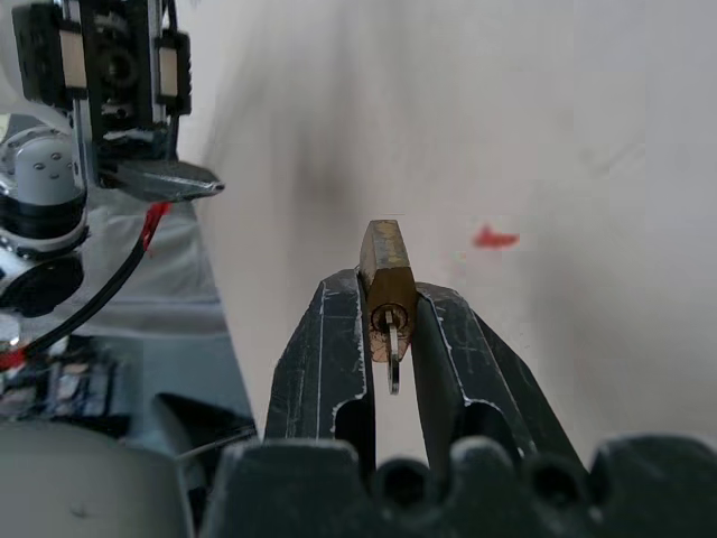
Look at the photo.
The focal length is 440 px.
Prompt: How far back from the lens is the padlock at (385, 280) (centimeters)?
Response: 9 cm, roughly.

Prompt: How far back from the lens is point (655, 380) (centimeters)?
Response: 11 cm, roughly.

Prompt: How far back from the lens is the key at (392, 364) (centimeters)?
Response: 9 cm, roughly.

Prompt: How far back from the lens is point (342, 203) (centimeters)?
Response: 22 cm, roughly.

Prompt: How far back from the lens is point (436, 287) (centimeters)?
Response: 9 cm, roughly.

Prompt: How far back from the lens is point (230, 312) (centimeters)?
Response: 29 cm, roughly.

